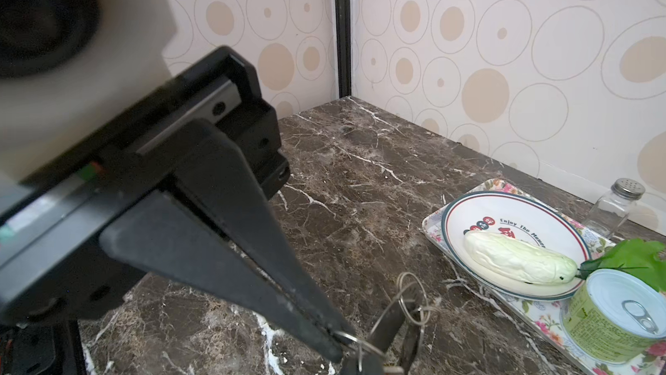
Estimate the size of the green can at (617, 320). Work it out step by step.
Real size ≈ 9.1 cm
Opposite edges: (591, 356), (645, 284)
Size in the image = √((645 − 591)² + (356 − 284)²) = 90 px
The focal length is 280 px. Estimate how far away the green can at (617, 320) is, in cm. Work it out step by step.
Depth = focal length × real size / size in the image = 280 × 9.1 / 90 = 28.3 cm
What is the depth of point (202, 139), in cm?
8.9
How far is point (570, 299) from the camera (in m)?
0.331
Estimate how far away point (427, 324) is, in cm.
33.7
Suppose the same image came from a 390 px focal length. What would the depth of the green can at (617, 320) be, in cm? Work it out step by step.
Depth = focal length × real size / size in the image = 390 × 9.1 / 90 = 39.4 cm
